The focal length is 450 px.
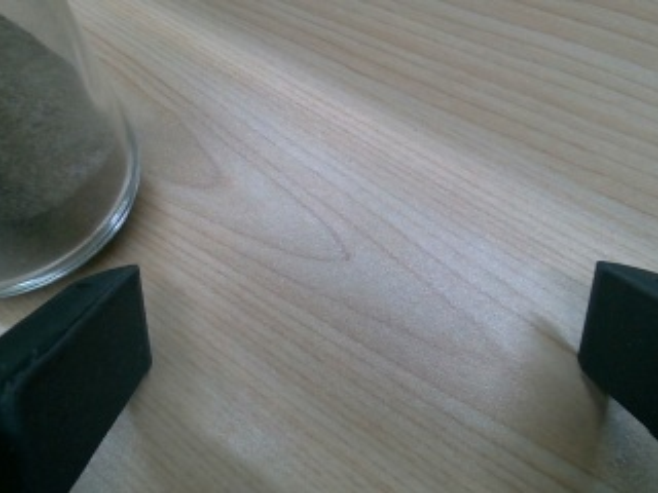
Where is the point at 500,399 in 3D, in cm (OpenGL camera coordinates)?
(4.0, -3.6, -10.5)

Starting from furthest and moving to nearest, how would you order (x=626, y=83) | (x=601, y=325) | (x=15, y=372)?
(x=626, y=83) > (x=601, y=325) > (x=15, y=372)

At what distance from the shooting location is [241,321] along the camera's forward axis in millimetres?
112

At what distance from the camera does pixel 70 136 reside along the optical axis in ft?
0.308

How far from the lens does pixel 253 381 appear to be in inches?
4.16

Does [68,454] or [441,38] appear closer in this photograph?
[68,454]

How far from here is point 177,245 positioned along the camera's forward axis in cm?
12.2

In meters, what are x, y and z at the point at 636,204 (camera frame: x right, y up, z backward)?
(0.089, 0.012, -0.130)

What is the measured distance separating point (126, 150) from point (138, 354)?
6.1cm

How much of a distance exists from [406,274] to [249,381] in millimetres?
48

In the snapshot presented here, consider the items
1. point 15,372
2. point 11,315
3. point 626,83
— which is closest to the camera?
point 15,372

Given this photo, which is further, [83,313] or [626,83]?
[626,83]

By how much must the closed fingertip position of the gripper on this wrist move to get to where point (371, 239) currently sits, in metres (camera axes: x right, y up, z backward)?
(0.005, 0.008, -0.011)

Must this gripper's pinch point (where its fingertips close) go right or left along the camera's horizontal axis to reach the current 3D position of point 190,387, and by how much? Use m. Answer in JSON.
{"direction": "left", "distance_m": 0.039}

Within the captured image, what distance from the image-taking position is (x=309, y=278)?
0.386 ft

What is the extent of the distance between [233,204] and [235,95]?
43 mm

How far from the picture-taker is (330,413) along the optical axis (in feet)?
0.337

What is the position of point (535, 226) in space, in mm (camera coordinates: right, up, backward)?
(58, 5, -126)

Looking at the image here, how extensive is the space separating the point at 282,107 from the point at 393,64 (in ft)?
0.140

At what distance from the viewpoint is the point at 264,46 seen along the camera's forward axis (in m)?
0.158

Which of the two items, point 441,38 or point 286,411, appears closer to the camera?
point 286,411

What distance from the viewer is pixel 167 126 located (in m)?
0.140

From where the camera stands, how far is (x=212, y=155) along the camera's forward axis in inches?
5.33

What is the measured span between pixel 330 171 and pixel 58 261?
0.076m

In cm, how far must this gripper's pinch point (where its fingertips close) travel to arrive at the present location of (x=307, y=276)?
1.3

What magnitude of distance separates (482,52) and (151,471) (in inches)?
6.40

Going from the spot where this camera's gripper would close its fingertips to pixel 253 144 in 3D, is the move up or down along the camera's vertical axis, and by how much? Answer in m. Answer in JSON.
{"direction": "up", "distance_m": 0.038}
